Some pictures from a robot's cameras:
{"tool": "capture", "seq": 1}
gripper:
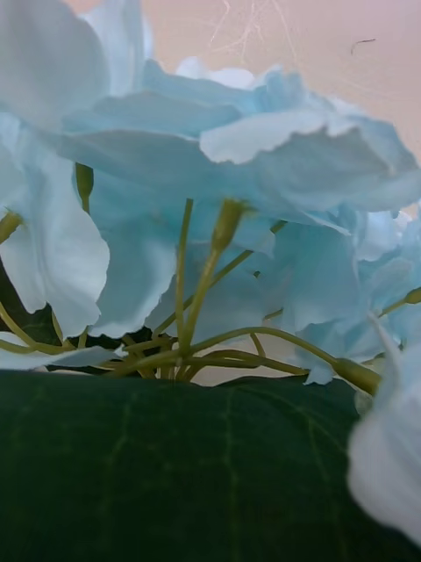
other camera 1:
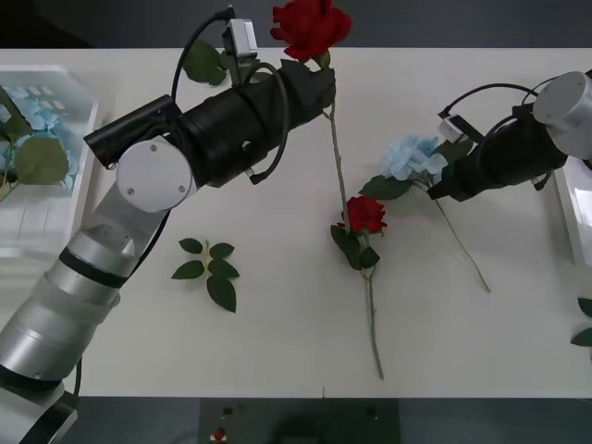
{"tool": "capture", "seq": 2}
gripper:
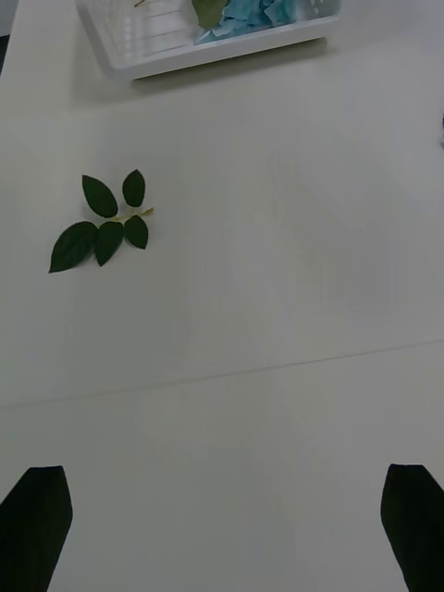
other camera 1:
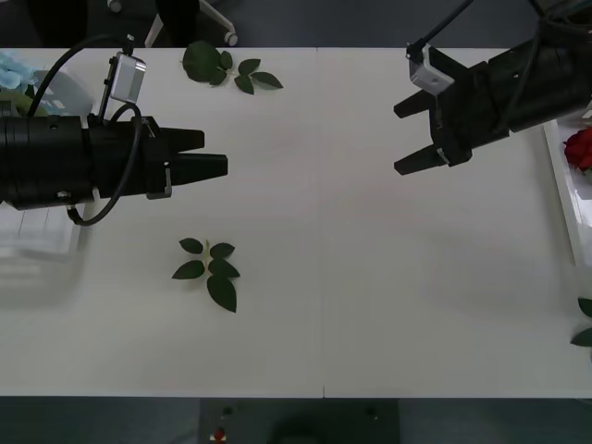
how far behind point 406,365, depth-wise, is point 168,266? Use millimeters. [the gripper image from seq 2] 82
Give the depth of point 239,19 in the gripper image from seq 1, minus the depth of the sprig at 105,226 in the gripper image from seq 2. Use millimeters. -309
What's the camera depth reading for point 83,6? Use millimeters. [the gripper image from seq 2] 483
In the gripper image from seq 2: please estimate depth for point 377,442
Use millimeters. 299
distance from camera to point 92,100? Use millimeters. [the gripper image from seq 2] 556
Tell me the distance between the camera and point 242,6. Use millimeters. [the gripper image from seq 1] 121
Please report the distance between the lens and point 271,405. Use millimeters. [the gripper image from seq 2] 324
